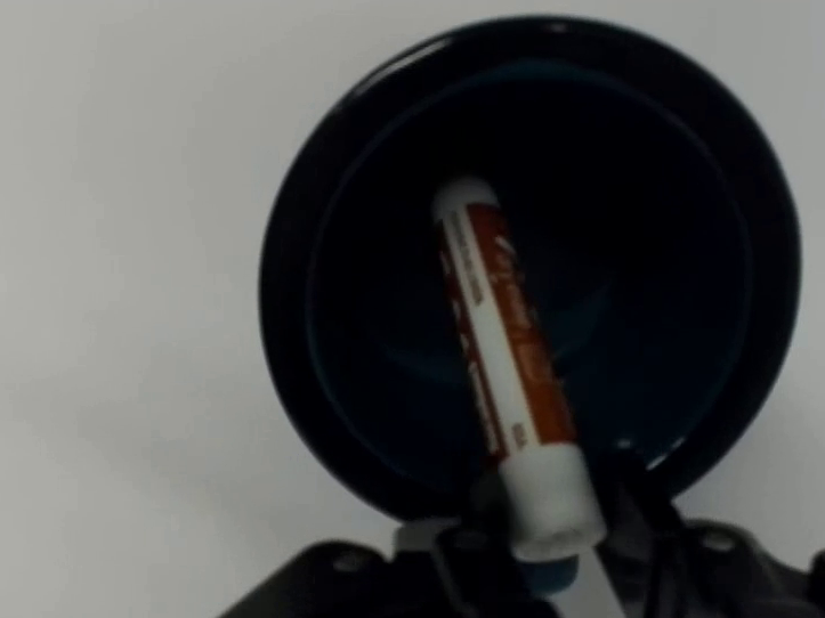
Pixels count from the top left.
Operator: What's the minimum gripper opening that fits around the marker @ [496, 332]?
[A] 5.7 cm
[B] 1.6 cm
[C] 3.1 cm
Robot: B
Operator: Estimate the distance from the camera to the marker @ [496, 332].
[A] 17.1 cm
[B] 6.7 cm
[C] 10.7 cm
Robot: A
